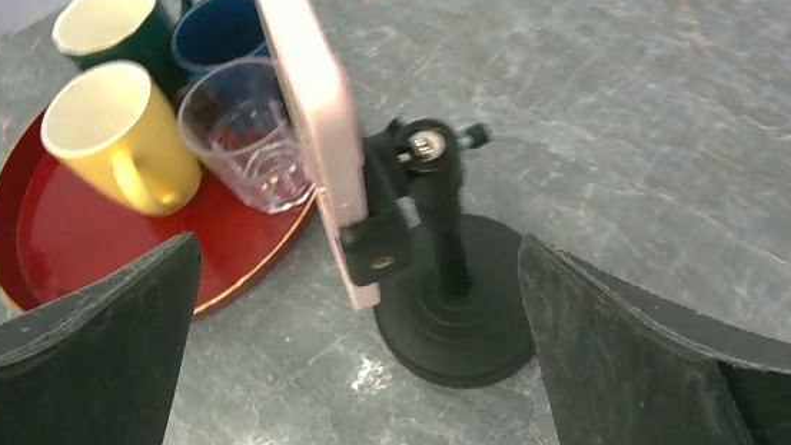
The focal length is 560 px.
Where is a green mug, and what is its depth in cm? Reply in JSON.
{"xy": [116, 20], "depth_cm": 43.8}
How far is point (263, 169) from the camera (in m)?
0.38
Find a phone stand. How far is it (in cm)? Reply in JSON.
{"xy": [449, 314], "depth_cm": 34.0}
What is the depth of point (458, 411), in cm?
32.5
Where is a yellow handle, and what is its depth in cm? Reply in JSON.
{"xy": [129, 179], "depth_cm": 34.9}
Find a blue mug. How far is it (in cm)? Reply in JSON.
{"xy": [218, 32], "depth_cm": 46.3}
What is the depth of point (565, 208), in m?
0.38
